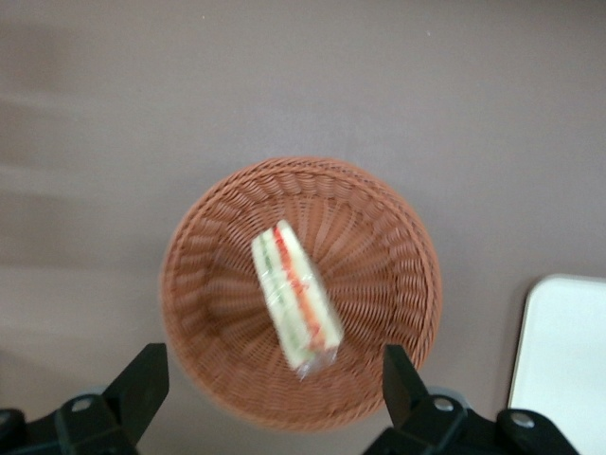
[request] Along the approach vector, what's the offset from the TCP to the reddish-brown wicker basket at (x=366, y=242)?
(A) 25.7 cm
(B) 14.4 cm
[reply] A
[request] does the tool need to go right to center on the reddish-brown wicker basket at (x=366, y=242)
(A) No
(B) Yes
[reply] B
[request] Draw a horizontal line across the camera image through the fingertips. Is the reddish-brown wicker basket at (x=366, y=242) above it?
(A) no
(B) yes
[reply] B
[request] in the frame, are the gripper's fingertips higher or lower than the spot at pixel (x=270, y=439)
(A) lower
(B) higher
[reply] B
